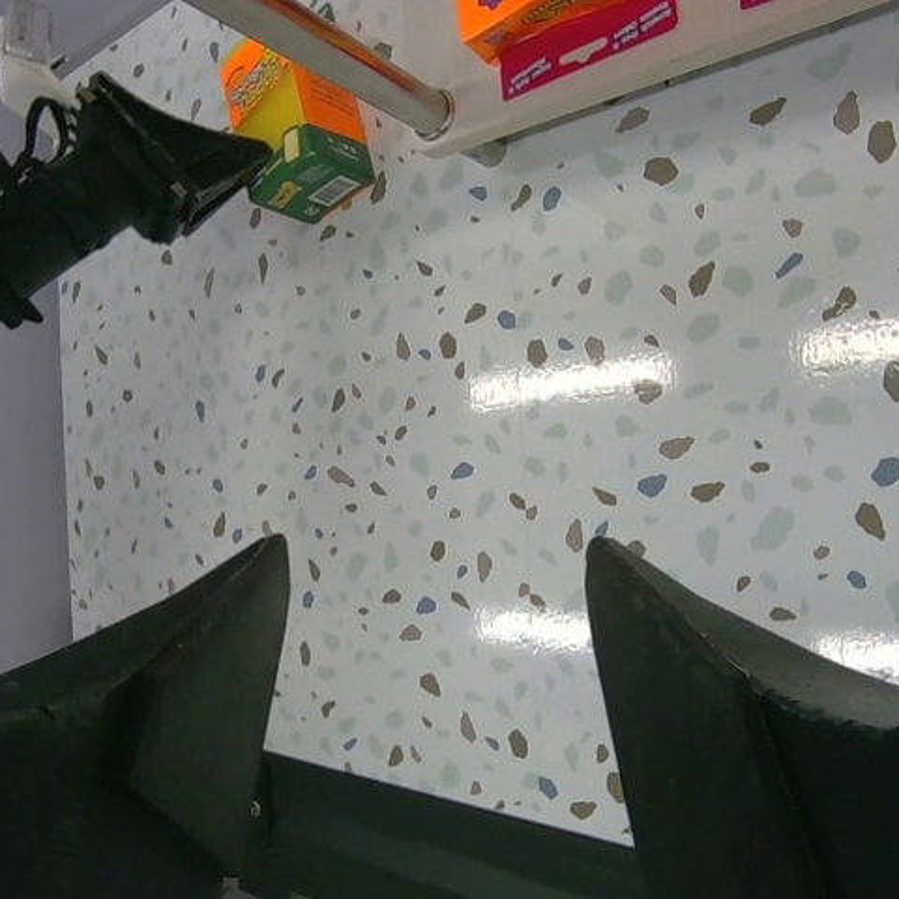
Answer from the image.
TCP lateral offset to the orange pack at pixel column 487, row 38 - 25mm right
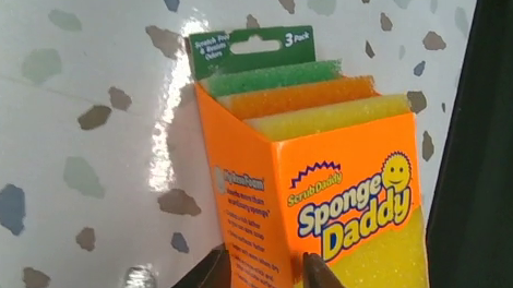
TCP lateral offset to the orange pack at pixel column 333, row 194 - 25mm right
